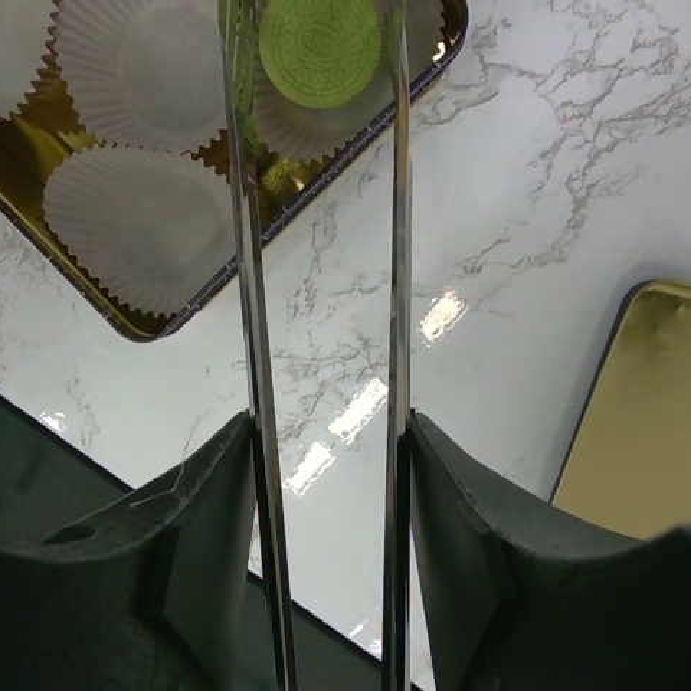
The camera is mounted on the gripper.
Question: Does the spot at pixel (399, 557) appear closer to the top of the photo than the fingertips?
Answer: No.

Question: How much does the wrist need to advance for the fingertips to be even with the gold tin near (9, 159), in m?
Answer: About 0.121 m, forward only.

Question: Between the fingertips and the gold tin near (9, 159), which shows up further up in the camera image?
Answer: In the camera image, the gold tin near (9, 159) appears further up.

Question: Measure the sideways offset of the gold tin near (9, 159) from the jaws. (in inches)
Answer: Roughly 5.0 in to the left for the gold tin near (9, 159).

